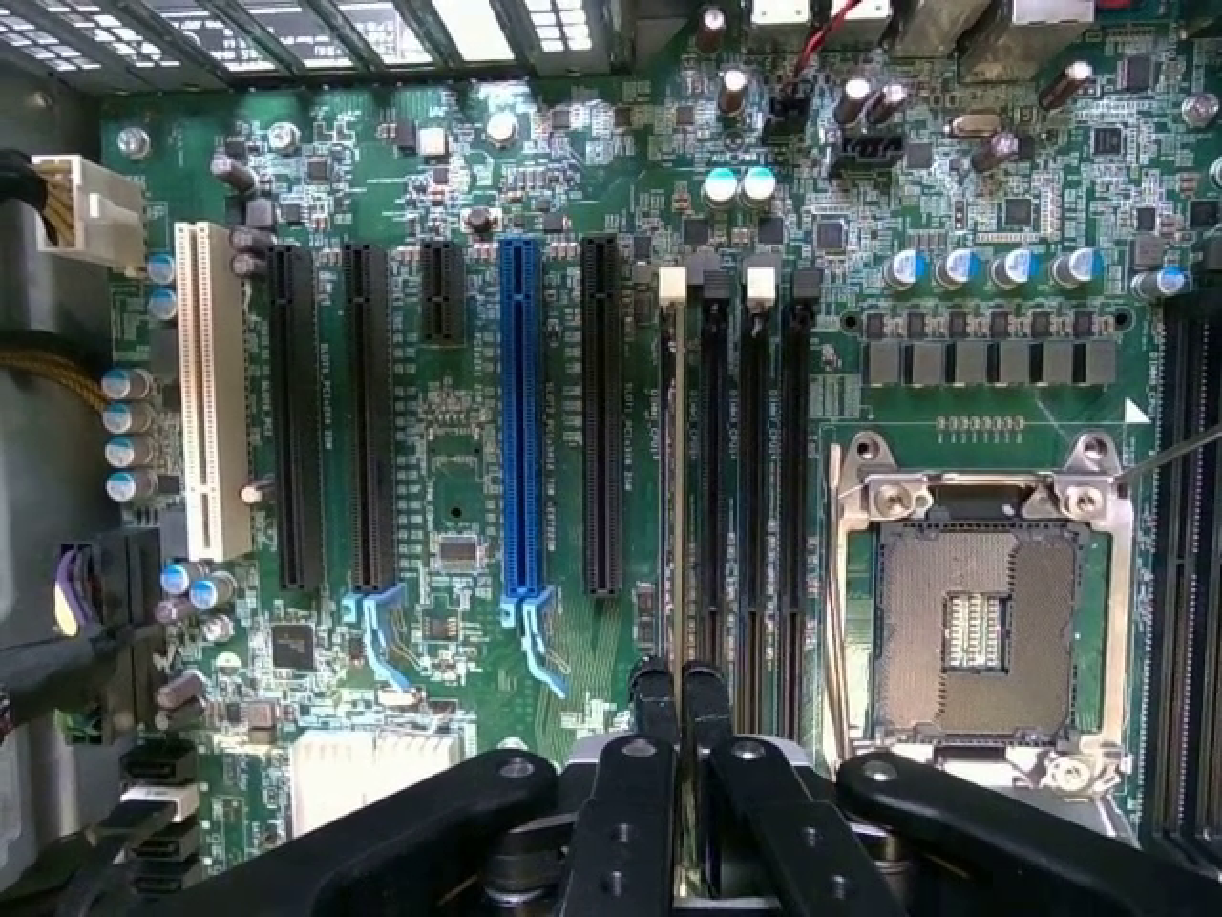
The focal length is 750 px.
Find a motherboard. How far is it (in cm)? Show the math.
Location: (736, 362)
Edge pixels: (107, 456), (1164, 414)
Size in the image = √((1164 - 107)² + (456 - 414)²) = 1058 px
Actual size ≈ 27.2 cm
Distance = focal length · actual size / size in the image = 750 · 27.2 / 1058 = 19.3 cm
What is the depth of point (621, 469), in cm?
19.6
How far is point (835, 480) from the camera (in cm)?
19.2
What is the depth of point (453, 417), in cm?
20.0
